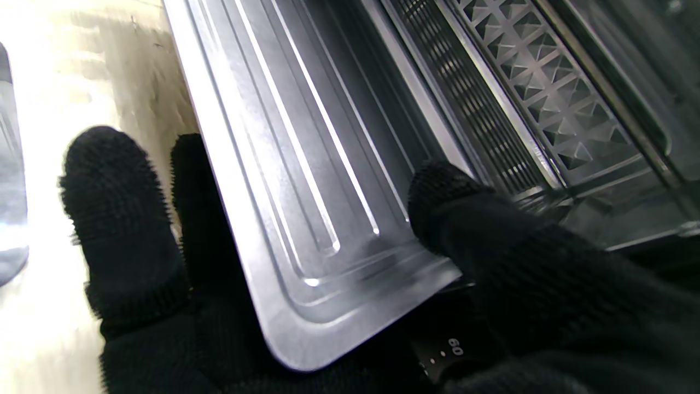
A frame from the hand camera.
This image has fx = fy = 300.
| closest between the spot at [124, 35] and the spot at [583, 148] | The spot at [124, 35] |
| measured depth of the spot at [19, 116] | 0.120 m |
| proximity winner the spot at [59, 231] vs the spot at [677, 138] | The spot at [59, 231] |
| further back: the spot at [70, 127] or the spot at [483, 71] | The spot at [483, 71] |
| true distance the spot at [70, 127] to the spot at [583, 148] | 0.298 m |
